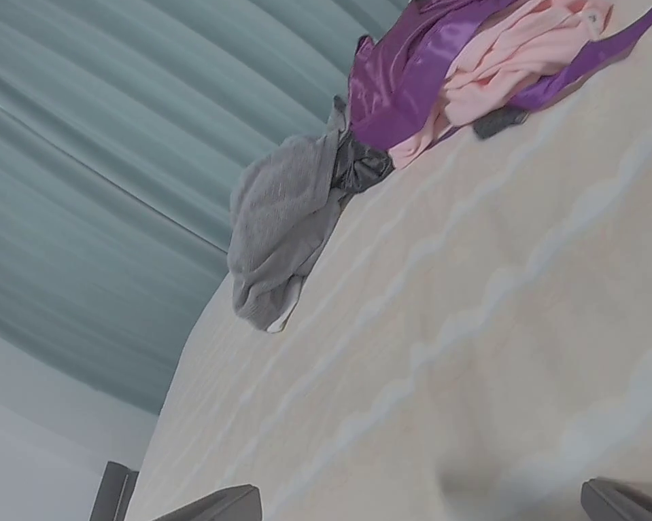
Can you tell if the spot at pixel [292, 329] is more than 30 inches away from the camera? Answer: No.
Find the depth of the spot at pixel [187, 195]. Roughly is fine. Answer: About 1.68 metres.
